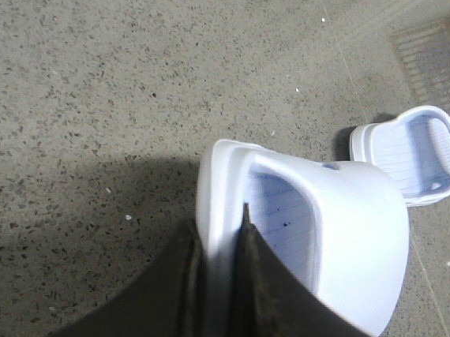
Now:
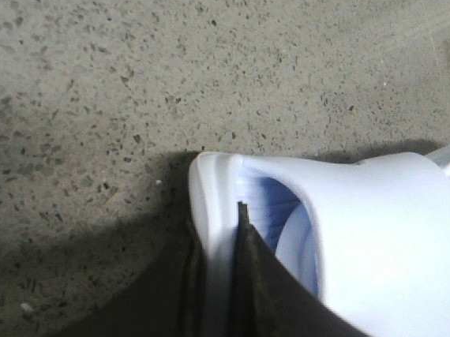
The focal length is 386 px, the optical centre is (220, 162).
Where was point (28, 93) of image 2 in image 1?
[33, 175]
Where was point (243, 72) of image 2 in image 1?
[181, 126]
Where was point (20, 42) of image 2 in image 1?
[24, 143]
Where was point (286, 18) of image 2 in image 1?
[211, 77]
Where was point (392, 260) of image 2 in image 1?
hidden
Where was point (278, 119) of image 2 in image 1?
hidden
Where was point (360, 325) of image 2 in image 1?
hidden
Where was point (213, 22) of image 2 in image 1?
[153, 95]
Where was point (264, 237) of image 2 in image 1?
hidden
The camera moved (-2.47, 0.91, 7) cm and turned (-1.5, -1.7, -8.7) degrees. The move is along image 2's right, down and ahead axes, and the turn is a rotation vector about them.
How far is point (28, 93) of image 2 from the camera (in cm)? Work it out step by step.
In image 1: (33, 175)
Lens distortion: small
With the camera's turn undone = (33, 175) rotated by (1.5, 1.7, 8.7) degrees = (48, 138)
Disparity in y = 138 - 93 = 45 px
Pixels from centre = 138 - 162 = -24 px
Depth = (focal length * move down - pixels from centre * move ahead) / disparity = (386 * 0.91 - (-24) * 7) / 45 = (351.26 - (-168)) / 45 = 519.26 / 45 = 11.5 cm
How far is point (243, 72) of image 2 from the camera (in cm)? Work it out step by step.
In image 1: (181, 126)
Lens distortion: small
With the camera's turn undone = (181, 126) rotated by (1.5, 1.7, 8.7) degrees = (199, 111)
Disparity in x = 199 - 243 = -44 px
Pixels from centre = 199 - 220 = -21 px
Depth = (focal length * move right - pixels from centre * move ahead) / disparity = (386 * (-2.47) - (-21) * 7) / (-44) = (-953.42 - (-147)) / (-44) = -806.42 / (-44) = 18.3 cm
